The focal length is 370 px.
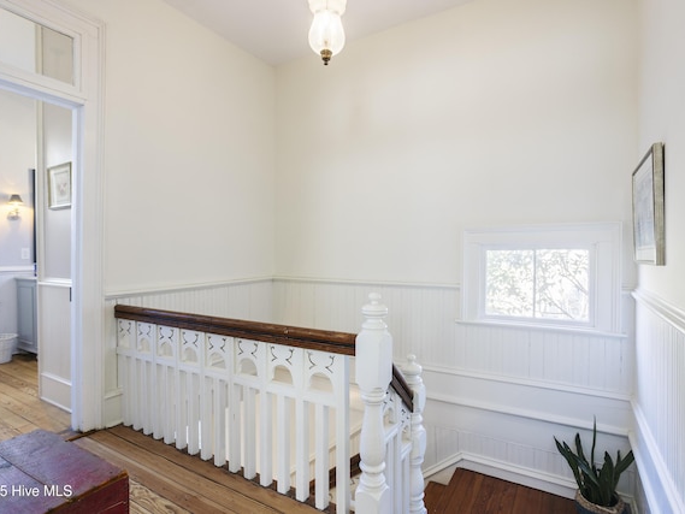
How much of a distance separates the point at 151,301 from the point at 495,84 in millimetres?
3138

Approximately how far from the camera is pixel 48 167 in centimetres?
276

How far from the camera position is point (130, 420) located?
8.05 feet

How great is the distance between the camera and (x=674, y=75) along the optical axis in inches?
60.7

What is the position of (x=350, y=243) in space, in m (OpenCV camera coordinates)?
(0.08, -0.13, 3.55)

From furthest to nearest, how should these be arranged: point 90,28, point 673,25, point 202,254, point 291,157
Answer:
1. point 291,157
2. point 202,254
3. point 90,28
4. point 673,25

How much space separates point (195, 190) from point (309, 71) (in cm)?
174

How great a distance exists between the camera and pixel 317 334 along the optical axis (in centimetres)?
161

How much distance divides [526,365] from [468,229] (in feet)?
3.68

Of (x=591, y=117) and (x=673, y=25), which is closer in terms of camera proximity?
(x=673, y=25)

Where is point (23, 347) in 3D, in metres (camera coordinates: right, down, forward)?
(-3.59, 1.02, 4.18)

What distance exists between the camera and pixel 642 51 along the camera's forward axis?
2.27 m

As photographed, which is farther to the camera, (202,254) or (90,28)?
(202,254)

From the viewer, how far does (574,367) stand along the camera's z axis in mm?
2573

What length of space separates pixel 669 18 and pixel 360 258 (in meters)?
2.52

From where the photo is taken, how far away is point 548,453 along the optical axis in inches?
104

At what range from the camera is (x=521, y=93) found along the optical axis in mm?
2768

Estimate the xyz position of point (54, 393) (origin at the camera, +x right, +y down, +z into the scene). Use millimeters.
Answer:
(-2134, 1010, 2755)

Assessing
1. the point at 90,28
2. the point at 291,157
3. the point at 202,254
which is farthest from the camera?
the point at 291,157

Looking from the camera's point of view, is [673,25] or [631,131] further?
[631,131]

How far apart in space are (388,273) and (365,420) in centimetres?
196

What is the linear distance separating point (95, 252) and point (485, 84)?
3.11 metres

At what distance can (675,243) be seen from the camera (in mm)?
1518
